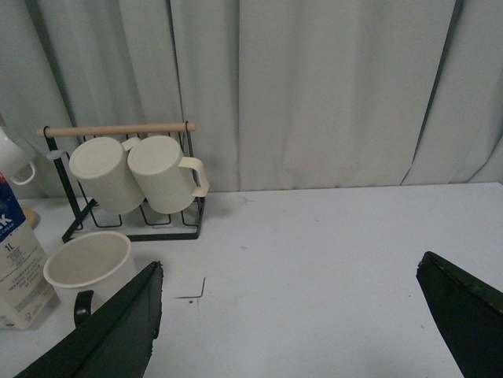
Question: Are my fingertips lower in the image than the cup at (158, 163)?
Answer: yes

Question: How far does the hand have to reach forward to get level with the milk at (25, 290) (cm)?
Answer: 17.8

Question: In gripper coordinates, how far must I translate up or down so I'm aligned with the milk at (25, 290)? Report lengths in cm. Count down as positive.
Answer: +20.9

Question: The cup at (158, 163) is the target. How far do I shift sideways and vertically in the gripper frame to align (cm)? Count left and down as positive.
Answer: +13.6, +10.8

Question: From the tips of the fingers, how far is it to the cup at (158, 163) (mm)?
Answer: 356

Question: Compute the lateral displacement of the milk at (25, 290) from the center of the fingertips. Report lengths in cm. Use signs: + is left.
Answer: +27.2

